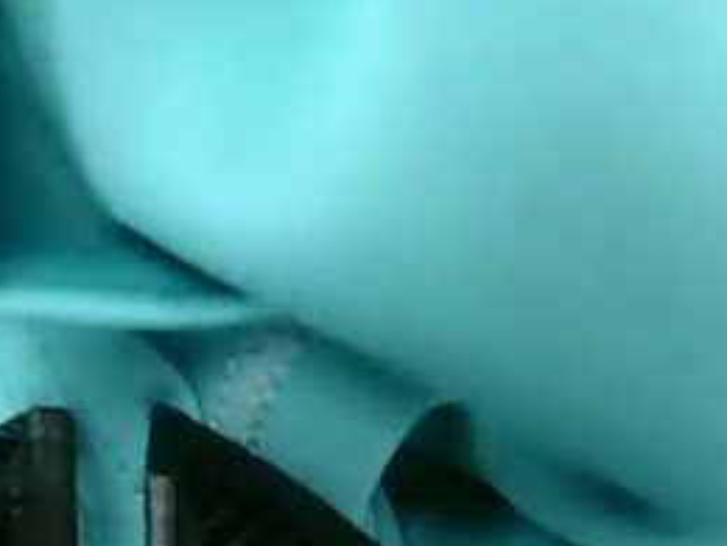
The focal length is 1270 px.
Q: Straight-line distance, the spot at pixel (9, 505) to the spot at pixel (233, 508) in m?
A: 0.020 m
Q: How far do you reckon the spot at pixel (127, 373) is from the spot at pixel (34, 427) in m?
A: 0.013 m
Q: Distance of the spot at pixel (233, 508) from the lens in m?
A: 0.112 m
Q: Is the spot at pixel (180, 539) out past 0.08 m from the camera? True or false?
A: True
